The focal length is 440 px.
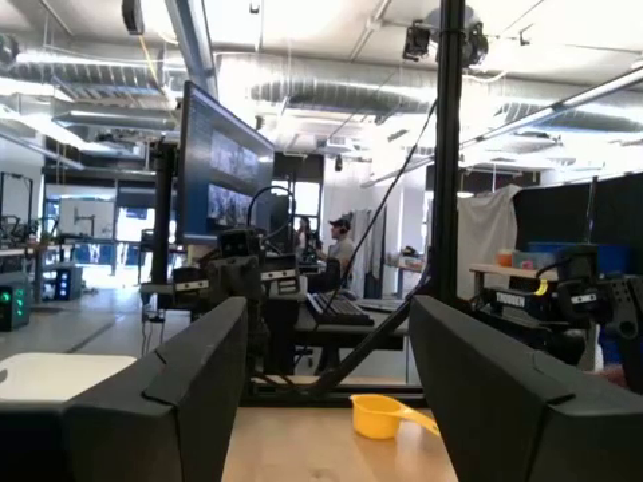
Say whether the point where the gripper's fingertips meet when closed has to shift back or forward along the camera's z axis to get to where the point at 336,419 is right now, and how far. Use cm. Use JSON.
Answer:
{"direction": "forward", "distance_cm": 60.6}

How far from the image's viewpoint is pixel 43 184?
512.3cm

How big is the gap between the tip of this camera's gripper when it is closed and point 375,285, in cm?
449.7

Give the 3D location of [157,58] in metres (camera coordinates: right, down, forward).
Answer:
(-1.503, -1.671, 3.863)

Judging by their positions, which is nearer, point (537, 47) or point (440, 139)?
point (440, 139)

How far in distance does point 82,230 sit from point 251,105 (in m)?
2.683

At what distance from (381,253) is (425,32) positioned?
7.201 feet

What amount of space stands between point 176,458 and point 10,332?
4.970 m

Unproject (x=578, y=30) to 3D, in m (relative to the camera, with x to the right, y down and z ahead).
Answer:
(2.048, -1.693, 3.621)

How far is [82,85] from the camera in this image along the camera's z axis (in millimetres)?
3890

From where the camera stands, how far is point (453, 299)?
780 millimetres

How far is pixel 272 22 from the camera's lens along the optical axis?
361.4 centimetres

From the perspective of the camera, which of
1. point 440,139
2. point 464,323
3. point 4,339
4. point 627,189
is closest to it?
point 464,323

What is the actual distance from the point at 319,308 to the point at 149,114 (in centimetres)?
428.4

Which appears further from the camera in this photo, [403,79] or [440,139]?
[403,79]

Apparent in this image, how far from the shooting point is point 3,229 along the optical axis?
406.0 cm

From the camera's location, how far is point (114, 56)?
379.3 cm

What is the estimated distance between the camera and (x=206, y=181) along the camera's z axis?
44.17 inches

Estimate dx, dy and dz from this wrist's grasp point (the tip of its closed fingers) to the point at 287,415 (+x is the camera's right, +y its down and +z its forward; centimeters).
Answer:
(-6.0, 27.2, 61.0)

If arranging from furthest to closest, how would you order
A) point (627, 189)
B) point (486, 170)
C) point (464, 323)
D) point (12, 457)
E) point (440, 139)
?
point (486, 170)
point (627, 189)
point (440, 139)
point (464, 323)
point (12, 457)

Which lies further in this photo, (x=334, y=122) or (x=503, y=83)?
(x=334, y=122)

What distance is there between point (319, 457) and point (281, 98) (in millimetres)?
3981

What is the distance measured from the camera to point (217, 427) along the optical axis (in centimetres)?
7.9

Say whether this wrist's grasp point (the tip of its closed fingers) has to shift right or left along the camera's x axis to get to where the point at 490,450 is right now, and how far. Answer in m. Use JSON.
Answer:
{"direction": "right", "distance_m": 0.026}

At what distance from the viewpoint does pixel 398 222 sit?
5.008m

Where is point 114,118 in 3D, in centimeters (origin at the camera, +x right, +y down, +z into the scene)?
(-231.7, -137.1, 468.9)

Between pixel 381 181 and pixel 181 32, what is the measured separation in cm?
309.8
